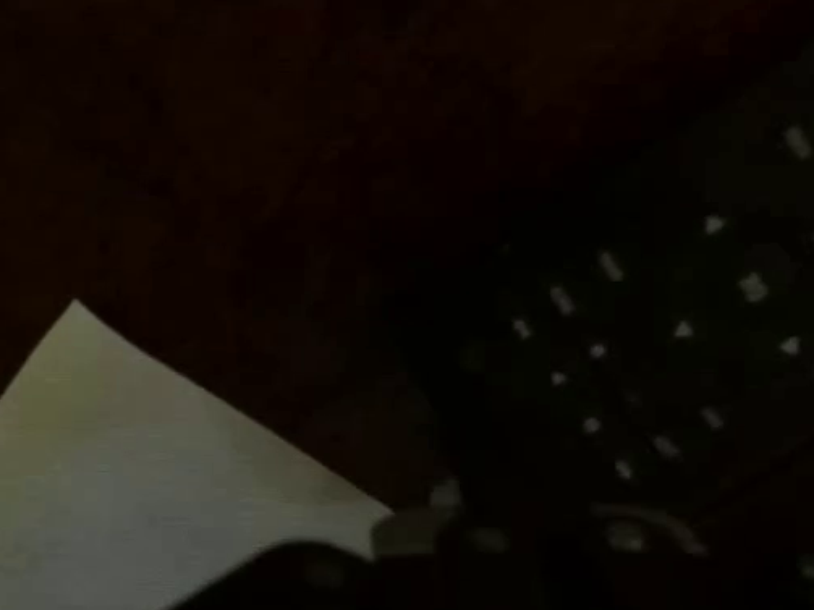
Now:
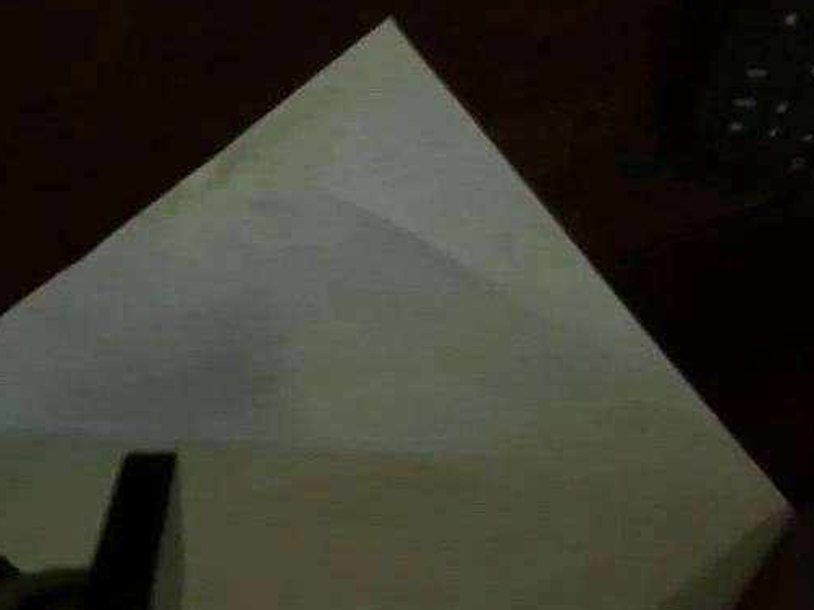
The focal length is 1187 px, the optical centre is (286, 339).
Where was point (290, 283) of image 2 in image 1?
out of view
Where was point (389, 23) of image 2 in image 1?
[75, 305]
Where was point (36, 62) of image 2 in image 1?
out of view
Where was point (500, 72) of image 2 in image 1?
[286, 344]
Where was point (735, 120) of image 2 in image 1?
[691, 332]
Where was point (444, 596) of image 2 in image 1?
out of view
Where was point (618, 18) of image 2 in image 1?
[448, 214]
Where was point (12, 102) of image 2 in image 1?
out of view
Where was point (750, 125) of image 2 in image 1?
[720, 334]
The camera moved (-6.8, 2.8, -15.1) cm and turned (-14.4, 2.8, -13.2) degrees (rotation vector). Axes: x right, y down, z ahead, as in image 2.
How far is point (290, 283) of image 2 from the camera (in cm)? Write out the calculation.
Match in image 1: out of view, so can't triangulate
Estimated depth ~ 40.3 cm
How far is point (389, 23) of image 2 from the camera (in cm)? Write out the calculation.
Match in image 1: (75, 305)
Lens distortion: small
Corrected for the turn = (75, 305) rotated by (14.4, -2.8, 13.2) degrees = (54, -60)
Parallax in x = 54 - 389 = -335 px
Pixels from centre = 54 - 286 = -232 px
Depth = (focal length * move right - pixels from centre * move ahead) / parallax = (1187 * (-6.8) - (-232) * (-15.1)) / (-335) = (-8071.6 - 3503.2) / (-335) = -11574.8 / (-335) = 34.6 cm
